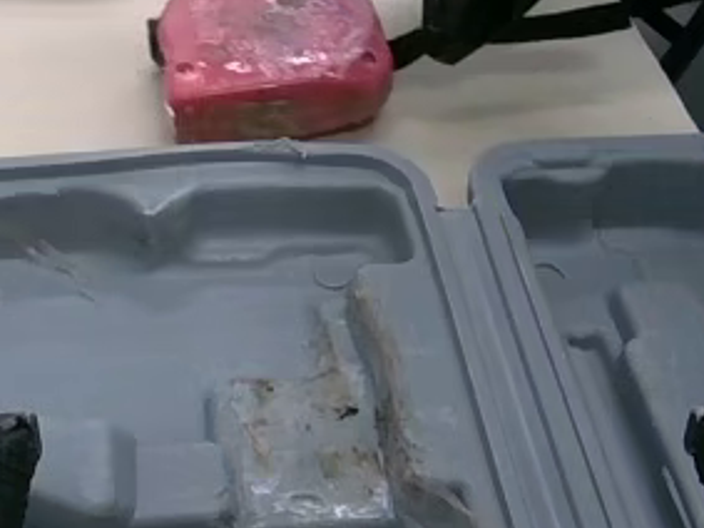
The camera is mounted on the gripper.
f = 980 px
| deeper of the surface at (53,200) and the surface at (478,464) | The surface at (53,200) |
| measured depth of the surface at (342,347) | 19.2 cm |
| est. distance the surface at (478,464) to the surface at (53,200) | 10.5 cm |
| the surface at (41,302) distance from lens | 19.4 cm |
